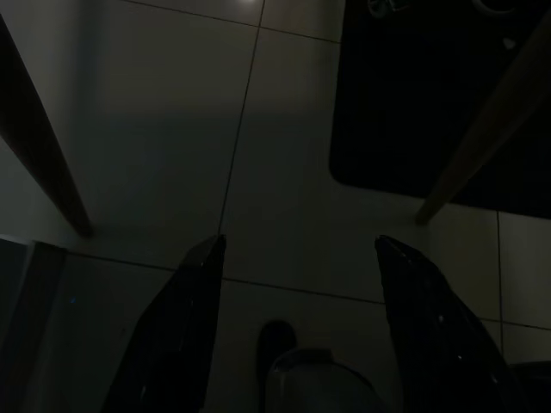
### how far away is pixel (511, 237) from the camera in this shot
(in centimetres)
About 74.1cm

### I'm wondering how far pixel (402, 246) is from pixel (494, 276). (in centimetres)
About 75.6cm

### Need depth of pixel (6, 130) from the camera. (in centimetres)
About 34.5cm

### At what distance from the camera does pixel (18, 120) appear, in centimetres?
About 34.2cm

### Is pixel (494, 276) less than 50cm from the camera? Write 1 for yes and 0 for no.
0

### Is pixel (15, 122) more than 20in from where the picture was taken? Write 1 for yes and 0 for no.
0

